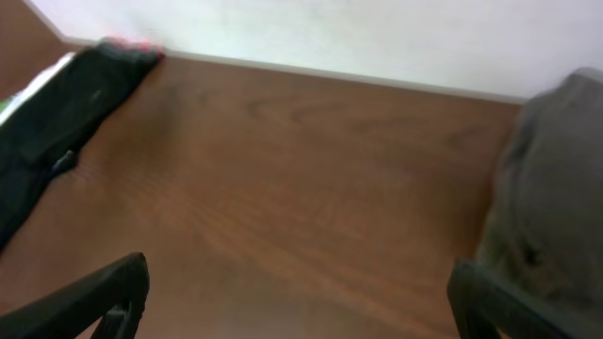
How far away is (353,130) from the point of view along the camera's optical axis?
46.8 cm

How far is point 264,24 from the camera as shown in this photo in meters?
0.511

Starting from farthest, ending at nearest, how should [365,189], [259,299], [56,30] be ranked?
[56,30]
[365,189]
[259,299]

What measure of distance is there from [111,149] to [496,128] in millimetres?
640

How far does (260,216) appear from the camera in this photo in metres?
0.426

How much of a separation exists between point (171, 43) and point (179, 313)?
1.828ft

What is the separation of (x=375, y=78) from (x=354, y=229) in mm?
266

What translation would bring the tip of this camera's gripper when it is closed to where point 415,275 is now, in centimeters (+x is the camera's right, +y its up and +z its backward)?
(13.2, -8.6, -24.7)

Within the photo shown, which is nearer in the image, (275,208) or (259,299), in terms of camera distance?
(259,299)

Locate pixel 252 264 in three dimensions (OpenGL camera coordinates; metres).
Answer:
(-0.059, -0.123, -0.391)

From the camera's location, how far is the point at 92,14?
70.4 centimetres

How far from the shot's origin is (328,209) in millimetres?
408

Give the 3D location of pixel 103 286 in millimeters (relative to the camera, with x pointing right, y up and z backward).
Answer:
(-48, -29, -74)

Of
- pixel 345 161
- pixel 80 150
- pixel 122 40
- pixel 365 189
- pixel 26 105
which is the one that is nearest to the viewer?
pixel 365 189

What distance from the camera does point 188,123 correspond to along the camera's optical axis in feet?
1.832

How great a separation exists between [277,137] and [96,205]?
32.1cm

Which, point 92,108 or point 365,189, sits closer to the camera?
point 365,189

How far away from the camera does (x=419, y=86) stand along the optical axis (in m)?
0.484

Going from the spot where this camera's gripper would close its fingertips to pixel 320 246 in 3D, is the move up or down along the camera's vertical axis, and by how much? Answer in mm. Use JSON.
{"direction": "down", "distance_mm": 63}

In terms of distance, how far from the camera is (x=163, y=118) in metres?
0.582

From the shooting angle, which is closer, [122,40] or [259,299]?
[259,299]

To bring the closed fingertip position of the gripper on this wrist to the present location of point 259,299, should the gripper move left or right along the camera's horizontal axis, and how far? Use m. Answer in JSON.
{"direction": "left", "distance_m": 0.046}

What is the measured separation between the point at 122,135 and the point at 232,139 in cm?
23.7

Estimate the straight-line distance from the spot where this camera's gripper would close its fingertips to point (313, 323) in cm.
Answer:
28.1

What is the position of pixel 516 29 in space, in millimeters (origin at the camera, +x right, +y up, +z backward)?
(257, 163, -356)

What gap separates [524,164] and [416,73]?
211 millimetres

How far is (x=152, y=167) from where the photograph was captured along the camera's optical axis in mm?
521
